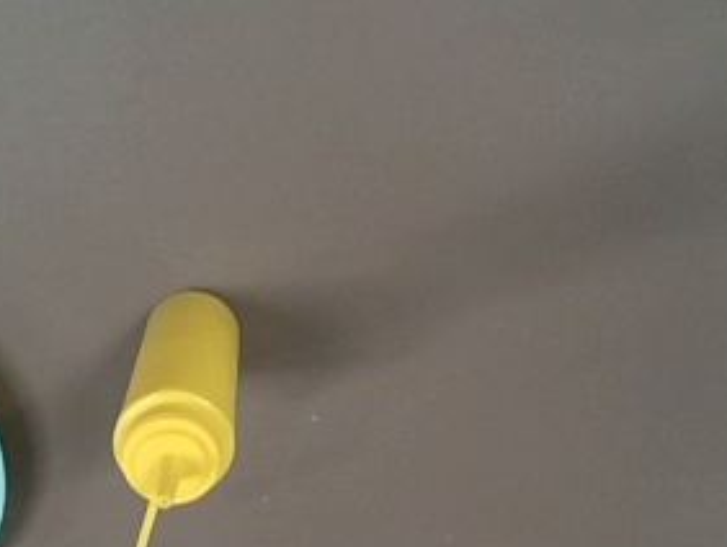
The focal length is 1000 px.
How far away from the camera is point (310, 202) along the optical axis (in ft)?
1.642

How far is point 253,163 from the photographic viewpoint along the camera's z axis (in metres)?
0.493

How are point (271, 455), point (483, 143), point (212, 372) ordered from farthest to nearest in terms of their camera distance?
point (271, 455)
point (483, 143)
point (212, 372)

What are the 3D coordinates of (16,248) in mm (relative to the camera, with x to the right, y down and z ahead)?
(-174, -12, 494)

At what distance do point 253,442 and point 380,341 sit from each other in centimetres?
8.9

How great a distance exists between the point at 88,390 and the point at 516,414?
0.758 ft

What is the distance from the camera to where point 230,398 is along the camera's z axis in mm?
411

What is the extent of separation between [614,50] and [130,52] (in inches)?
8.85

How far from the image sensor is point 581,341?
0.535m

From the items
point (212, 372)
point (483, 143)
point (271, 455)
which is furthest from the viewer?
point (271, 455)

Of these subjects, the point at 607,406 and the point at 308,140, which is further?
the point at 607,406

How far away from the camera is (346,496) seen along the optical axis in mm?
552

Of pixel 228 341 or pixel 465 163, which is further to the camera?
pixel 465 163

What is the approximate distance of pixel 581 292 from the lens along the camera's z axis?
52.7cm

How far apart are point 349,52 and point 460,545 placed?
0.915 ft

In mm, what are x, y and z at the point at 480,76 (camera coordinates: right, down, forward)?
(54, -90, 490)

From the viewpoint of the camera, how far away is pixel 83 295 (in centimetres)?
50.4

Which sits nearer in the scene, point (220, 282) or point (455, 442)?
point (220, 282)

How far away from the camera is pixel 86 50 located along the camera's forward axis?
0.470 m

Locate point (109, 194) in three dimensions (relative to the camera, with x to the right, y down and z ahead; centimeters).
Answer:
(-12.5, -3.8, 49.0)

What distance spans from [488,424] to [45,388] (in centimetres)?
24.0

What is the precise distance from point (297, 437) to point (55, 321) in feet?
0.469

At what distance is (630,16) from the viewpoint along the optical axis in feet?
1.602
